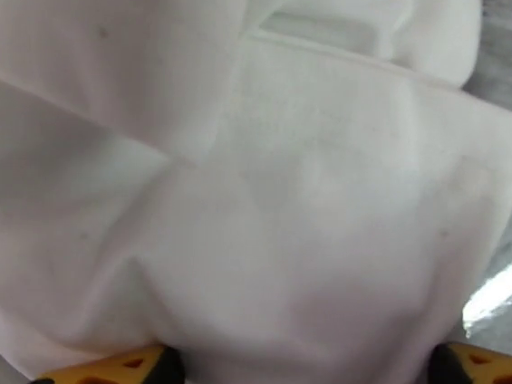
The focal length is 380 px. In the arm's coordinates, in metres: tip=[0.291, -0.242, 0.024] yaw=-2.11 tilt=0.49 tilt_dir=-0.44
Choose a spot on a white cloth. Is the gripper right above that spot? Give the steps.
White cloth: pixel (288, 258)
Where the gripper would land: (315, 365)
Gap right in the image ≈ -0.006 m
Gap up in the image ≈ 0.029 m
Image right, in the arm's axes = (cos(yaw), sin(yaw)) = (cos(-2.11), sin(-2.11)) = (-0.513, -0.858)
Image up, in the arm's axes = (-sin(yaw), cos(yaw)) = (0.858, -0.513)
Move = gap right × image right + gap up × image up = -0.006 × (-0.513, -0.858) + 0.029 × (0.858, -0.513) = (0.028, -0.010) m
Goal = tip + move = (0.291, -0.242) + (0.028, -0.010) = (0.319, -0.252) m
Distance to move = √(0.028² + (-0.010)²) = 0.030 m
Lined up (within 0.02 m)? 0.030 ≥ 0.02, so no
